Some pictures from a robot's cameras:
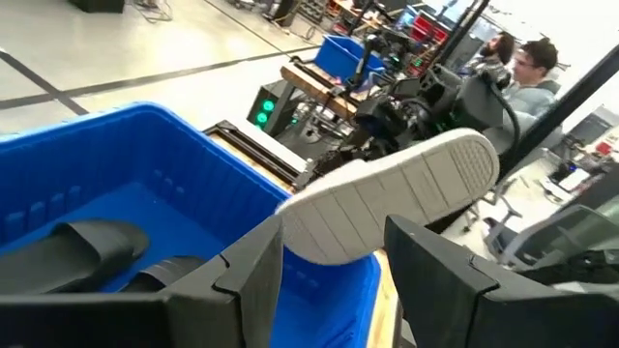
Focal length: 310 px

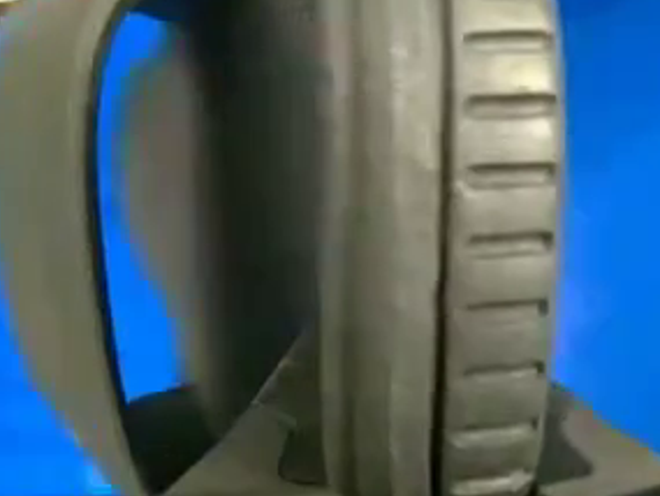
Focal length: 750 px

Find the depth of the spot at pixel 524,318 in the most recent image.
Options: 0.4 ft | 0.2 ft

0.2 ft

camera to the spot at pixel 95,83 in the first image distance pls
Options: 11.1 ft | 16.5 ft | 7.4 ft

7.4 ft

